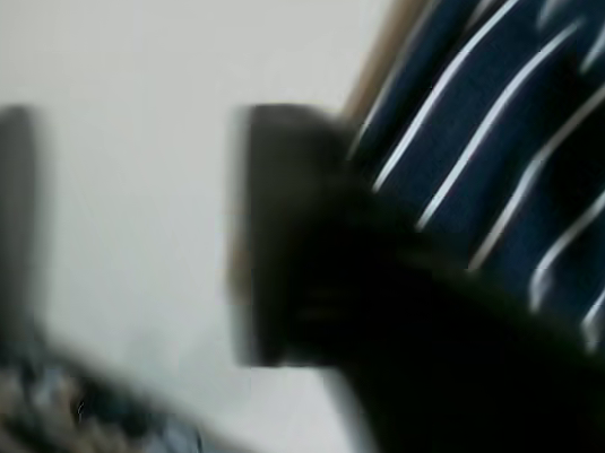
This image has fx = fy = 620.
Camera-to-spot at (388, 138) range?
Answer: Maybe 9.2 inches.
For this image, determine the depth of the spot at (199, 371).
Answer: It's 8.2 inches away.
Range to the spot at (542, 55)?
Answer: I'd say 10.2 inches.
